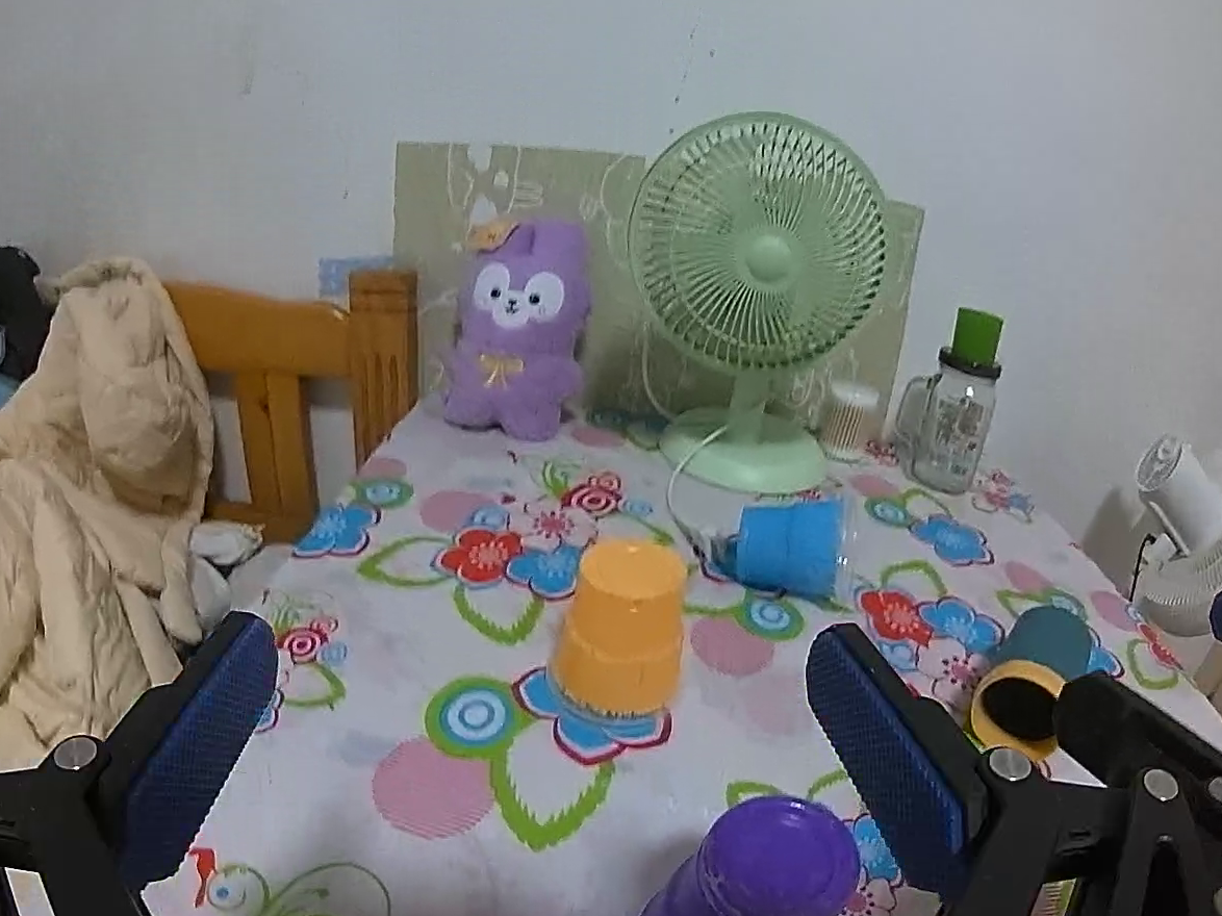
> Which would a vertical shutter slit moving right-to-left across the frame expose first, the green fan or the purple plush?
the green fan
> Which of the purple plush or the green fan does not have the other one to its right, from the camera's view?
the green fan
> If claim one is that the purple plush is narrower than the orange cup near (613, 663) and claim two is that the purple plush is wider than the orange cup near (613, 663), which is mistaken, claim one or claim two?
claim one
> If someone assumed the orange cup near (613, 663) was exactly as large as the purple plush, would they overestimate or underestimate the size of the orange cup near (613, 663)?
overestimate
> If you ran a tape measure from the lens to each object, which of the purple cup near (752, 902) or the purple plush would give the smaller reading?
the purple cup
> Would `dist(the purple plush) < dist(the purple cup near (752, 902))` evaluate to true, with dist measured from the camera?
no
